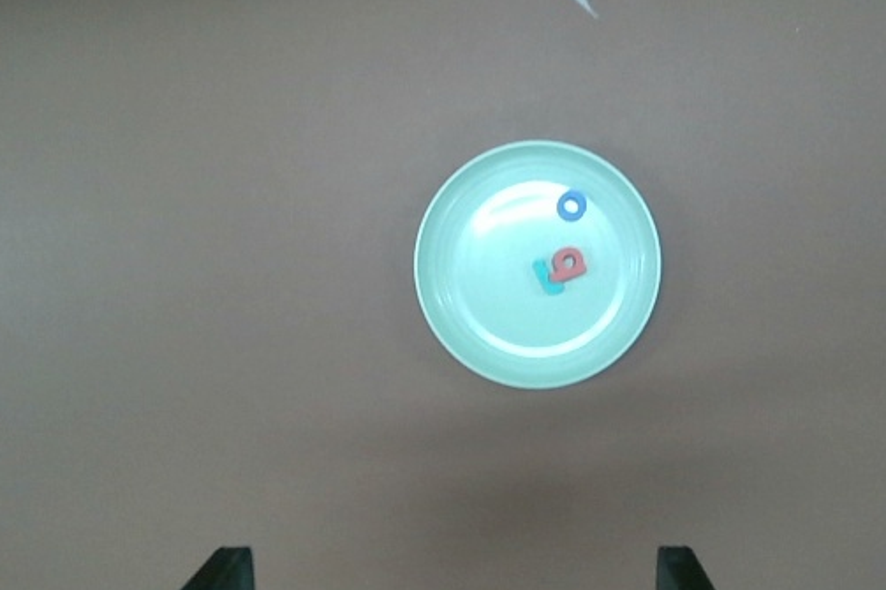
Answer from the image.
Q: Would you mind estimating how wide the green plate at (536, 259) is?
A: 19.6 cm
